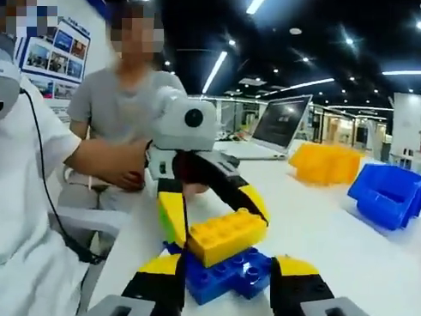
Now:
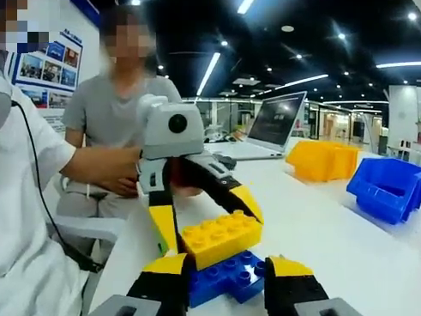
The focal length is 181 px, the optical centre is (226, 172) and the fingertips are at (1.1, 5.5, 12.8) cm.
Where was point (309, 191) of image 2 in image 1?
[310, 194]
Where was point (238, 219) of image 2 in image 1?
[244, 217]
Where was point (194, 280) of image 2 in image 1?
[203, 277]
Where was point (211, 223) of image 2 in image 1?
[217, 220]
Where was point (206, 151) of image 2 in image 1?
[214, 149]
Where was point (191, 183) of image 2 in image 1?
[198, 179]
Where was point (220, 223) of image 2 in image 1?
[226, 221]
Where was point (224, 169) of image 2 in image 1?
[231, 168]
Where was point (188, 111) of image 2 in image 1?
[204, 106]
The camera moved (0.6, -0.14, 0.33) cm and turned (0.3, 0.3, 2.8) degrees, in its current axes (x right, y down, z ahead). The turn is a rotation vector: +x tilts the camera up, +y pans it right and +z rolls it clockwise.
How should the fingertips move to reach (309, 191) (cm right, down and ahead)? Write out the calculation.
In image 1: (310, 194)
Lens distortion: small
With the camera's turn undone = (310, 194) rotated by (-0.3, -0.3, -2.8) degrees = (310, 191)
Parallax in x = 310 - 309 = 1 px, too small to triangulate
Depth by eye ≈ 31.5 cm
Right of the camera ≈ 15.5 cm
Down from the camera ≈ 3.6 cm
From the fingertips = (right, down, depth) - fingertips = (15.5, 3.6, 31.5) - (1.1, 5.5, 12.8) = (14.4, -1.9, 18.7) cm
Between the fingers? no
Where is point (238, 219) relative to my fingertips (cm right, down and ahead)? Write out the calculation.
In image 1: (244, 217)
Lens distortion: small
With the camera's turn undone = (244, 217) rotated by (-0.3, -0.3, -2.8) degrees = (245, 217)
Parallax in x = 245 - 238 = 7 px, too small to triangulate
Depth by eye ≈ 14.4 cm
Right of the camera = (x - centre x) * depth / focal length = (238 - 226) * 14.4 / 181 = 1.0 cm
Down from the camera = (y - centre y) * depth / focal length = (219 - 172) * 14.4 / 181 = 3.7 cm
From the fingertips = (right, down, depth) - fingertips = (1.0, 3.7, 14.4) - (1.1, 5.5, 12.8) = (-0.1, -1.8, 1.6) cm
Between the fingers? no
